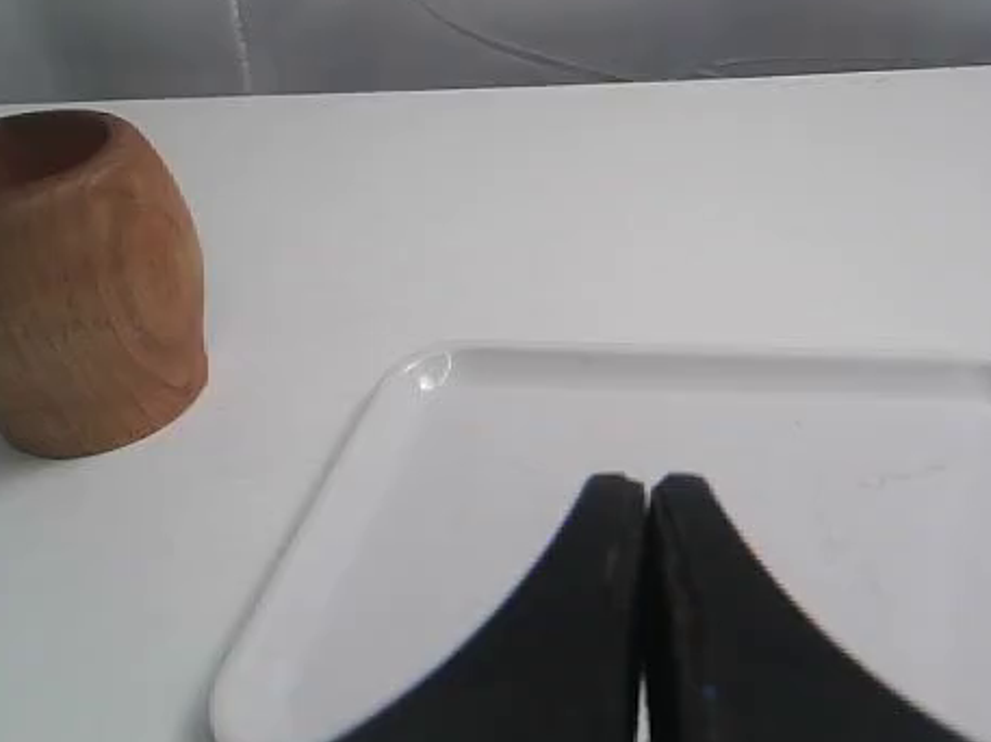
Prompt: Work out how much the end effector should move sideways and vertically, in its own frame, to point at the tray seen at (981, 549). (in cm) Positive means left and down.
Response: -11.6, 12.5

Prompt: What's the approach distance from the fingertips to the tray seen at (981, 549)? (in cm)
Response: 20.2

